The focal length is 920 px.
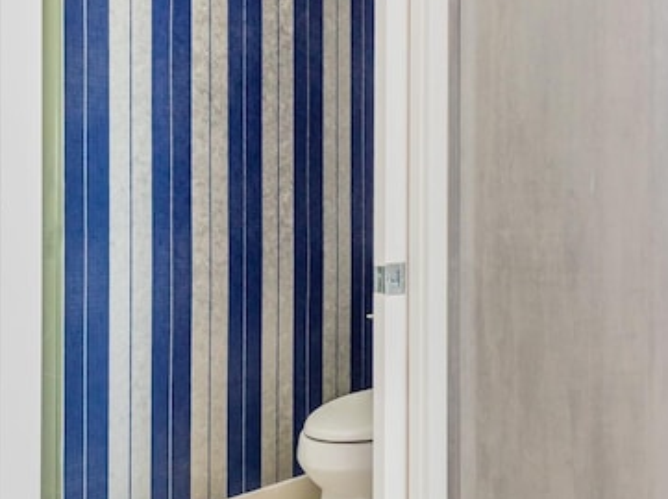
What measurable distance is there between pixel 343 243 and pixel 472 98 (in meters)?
1.40

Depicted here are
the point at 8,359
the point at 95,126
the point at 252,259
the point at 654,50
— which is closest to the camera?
the point at 8,359

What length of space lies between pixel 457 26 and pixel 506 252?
0.47 meters

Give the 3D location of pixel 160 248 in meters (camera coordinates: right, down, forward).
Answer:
(-0.49, 0.00, 2.60)

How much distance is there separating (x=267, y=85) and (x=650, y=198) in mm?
1533

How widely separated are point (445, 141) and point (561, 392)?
54 centimetres

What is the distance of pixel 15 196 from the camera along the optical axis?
4.04 ft

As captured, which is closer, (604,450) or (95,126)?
(604,450)

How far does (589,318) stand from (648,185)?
270 mm

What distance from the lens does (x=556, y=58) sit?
1708 millimetres

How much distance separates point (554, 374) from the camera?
5.74 ft

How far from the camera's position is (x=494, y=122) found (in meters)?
1.81

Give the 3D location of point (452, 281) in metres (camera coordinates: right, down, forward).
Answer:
(0.24, 0.07, 1.89)

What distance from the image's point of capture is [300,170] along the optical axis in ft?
9.84

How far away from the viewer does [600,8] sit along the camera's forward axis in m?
1.65

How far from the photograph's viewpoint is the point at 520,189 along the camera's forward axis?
178cm

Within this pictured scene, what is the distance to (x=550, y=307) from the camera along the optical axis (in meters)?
1.75

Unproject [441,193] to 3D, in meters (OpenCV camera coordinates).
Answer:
(0.22, -0.11, 1.84)

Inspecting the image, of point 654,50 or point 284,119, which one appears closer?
point 654,50

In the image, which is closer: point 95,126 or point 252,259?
point 95,126

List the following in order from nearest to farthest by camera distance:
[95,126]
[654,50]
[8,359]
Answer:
[8,359]
[654,50]
[95,126]

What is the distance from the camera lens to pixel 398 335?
71.7 inches

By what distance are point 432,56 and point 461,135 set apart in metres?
0.17
